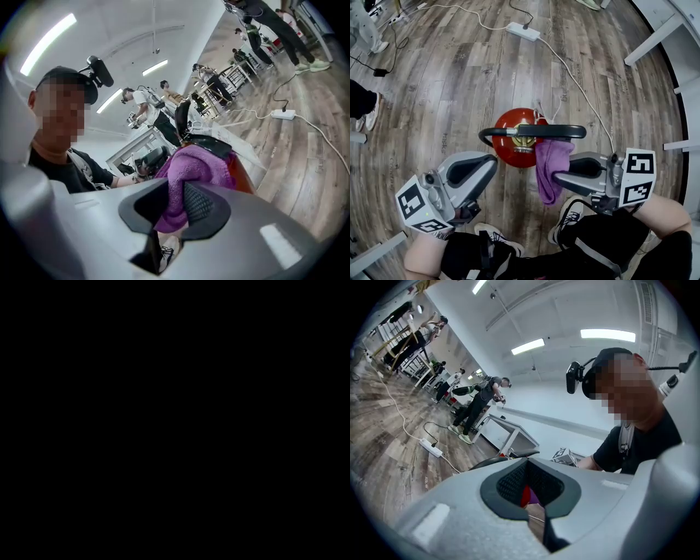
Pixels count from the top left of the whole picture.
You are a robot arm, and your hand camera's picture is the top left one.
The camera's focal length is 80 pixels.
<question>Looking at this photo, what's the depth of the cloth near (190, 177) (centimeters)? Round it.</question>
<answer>about 9 centimeters</answer>
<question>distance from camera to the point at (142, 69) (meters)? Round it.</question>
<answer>about 2.99 meters</answer>
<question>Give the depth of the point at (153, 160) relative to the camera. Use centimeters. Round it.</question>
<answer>about 22 centimeters</answer>
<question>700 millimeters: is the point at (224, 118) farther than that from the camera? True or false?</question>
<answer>true</answer>
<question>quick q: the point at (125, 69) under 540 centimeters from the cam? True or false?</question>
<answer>true</answer>
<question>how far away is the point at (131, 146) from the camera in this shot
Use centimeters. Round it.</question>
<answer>about 102 centimeters</answer>
